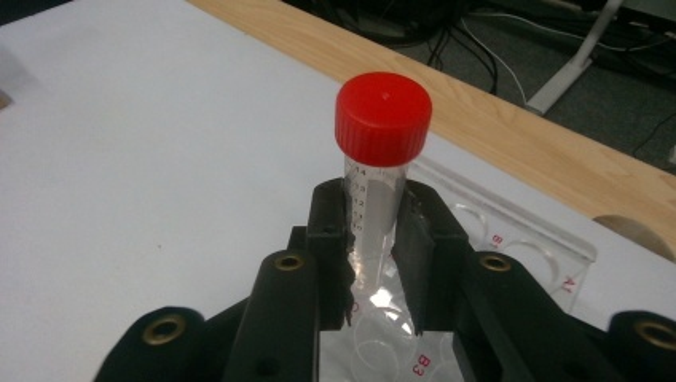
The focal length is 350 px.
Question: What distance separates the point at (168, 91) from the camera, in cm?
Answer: Approximately 28 centimeters

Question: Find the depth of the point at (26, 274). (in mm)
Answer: Approximately 187 millimeters

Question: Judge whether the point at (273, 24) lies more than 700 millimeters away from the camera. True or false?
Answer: False

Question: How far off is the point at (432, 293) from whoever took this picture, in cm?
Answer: Approximately 8 centimeters

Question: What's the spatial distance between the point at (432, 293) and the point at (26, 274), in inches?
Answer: Approximately 9 inches

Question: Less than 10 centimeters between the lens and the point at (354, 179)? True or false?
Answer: True

